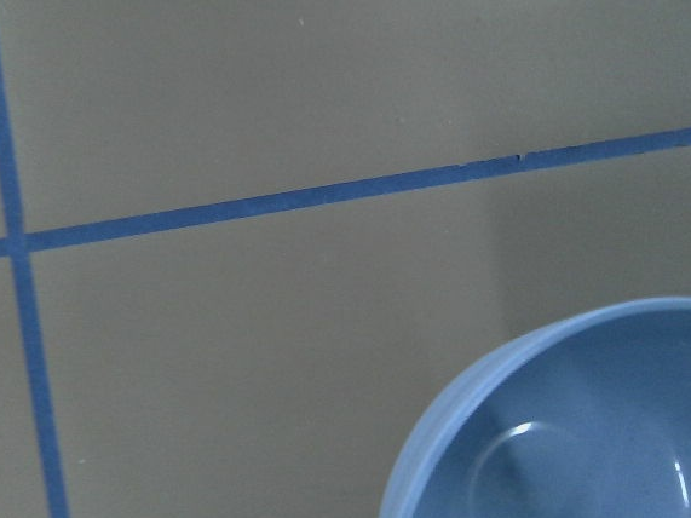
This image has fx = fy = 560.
### What distance separates the point at <99, 184> from the camera (cm)?
29.5 centimeters

### How far into the scene is the point at <641, 226>, counting from the camera (cm)?
30.7 centimeters

### If I'm looking through this camera, how far away is the point at <219, 131> (cm)?
30.0 centimeters

### Any idea how far the point at <495, 269> is from the point at <219, 131> (cm)?
16.4 centimeters

### If I'm looking through this camera, how far away is the point at <664, 252> (cm)?
30.6 centimeters

### How much distance separates the camera from the point at <0, 345> (cm)?
28.4 centimeters

### What's the camera's distance to the point at <495, 269> (cm)?
30.1 centimeters

### The point at <92, 178>: less than 20 centimeters from camera?
No

